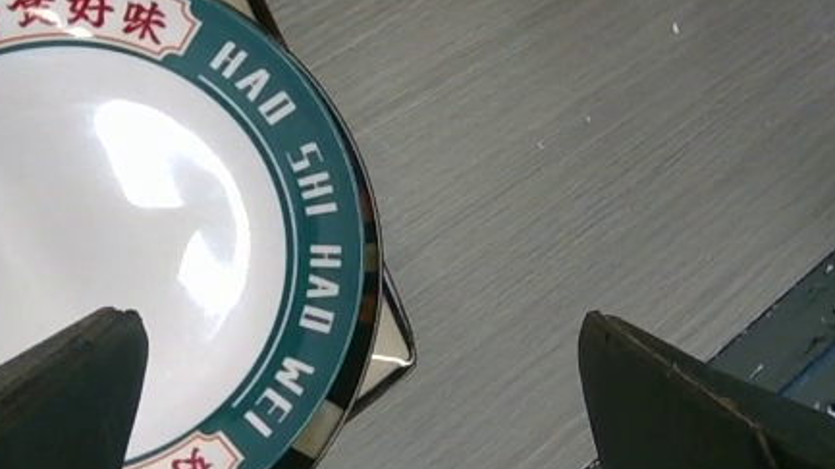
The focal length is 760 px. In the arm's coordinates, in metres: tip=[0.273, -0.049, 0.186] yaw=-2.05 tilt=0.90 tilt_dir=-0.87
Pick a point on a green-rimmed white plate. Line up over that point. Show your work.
Green-rimmed white plate: at (47, 228)
Where the gripper would land: (189, 258)
Error right in the picture ≈ -0.049 m
Error up in the picture ≈ 0.012 m
Picture right, in the arm's axes = (cos(yaw), sin(yaw)) = (cos(-2.05), sin(-2.05)) = (-0.461, -0.887)
Picture up, in the arm's axes = (-sin(yaw), cos(yaw)) = (0.887, -0.461)
Move = error right × picture right + error up × picture up = -0.049 × (-0.461, -0.887) + 0.012 × (0.887, -0.461) = (0.033, 0.038) m
Goal = tip + move = (0.273, -0.049) + (0.033, 0.038) = (0.306, -0.011) m
Length of the move = √(0.033² + 0.038²) = 0.050 m
Lined up before moving (within 0.02 m)? 0.050 ≥ 0.02, so no
